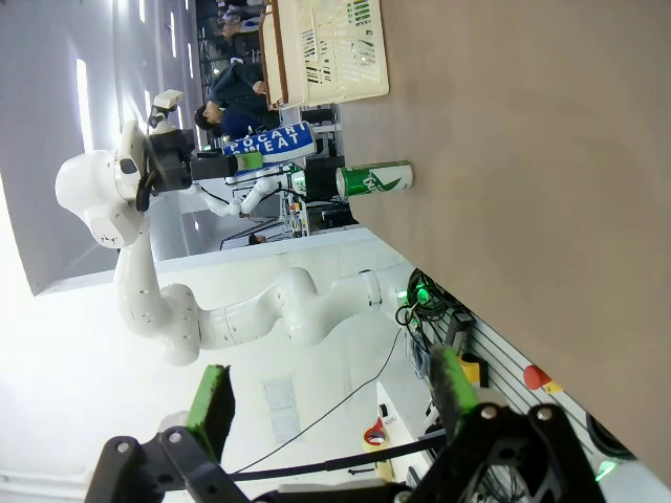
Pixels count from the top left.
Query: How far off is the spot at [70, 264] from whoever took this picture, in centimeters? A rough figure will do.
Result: Roughly 223 cm from the viewpoint.
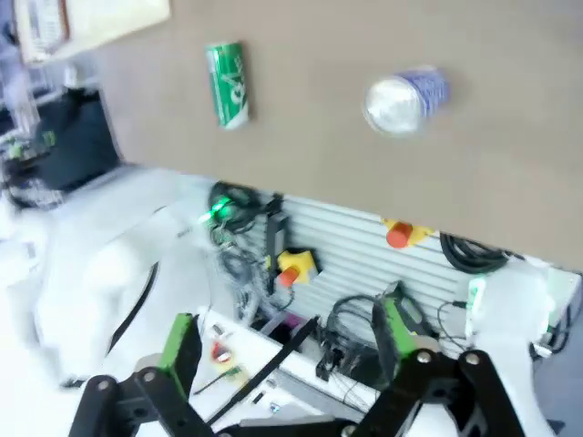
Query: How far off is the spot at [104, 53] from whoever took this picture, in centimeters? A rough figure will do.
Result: Roughly 68 cm from the viewpoint.
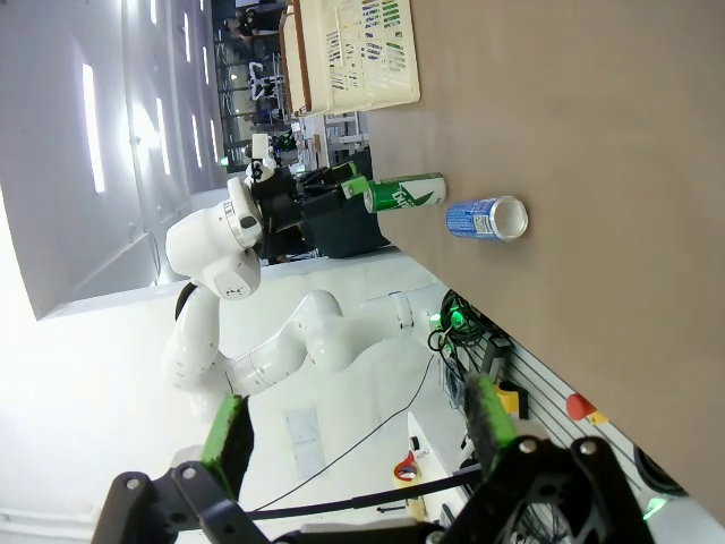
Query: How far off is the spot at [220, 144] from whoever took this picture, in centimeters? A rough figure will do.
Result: Roughly 564 cm from the viewpoint.
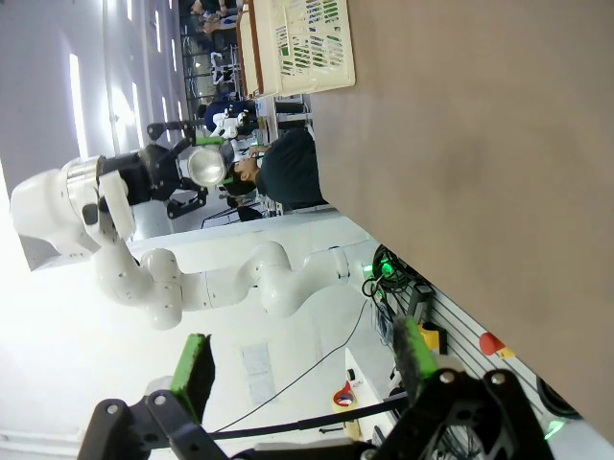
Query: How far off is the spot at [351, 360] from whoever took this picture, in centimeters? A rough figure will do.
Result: Roughly 119 cm from the viewpoint.
